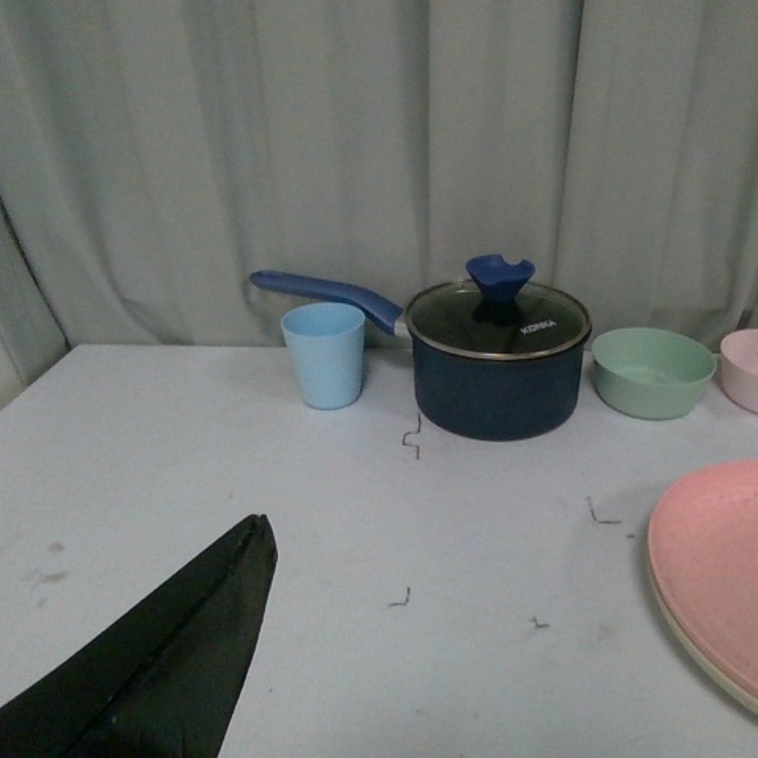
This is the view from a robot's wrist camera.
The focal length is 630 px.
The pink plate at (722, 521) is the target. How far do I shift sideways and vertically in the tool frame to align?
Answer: right 18.3 centimeters, down 24.5 centimeters
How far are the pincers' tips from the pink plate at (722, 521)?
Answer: 40.8 centimeters
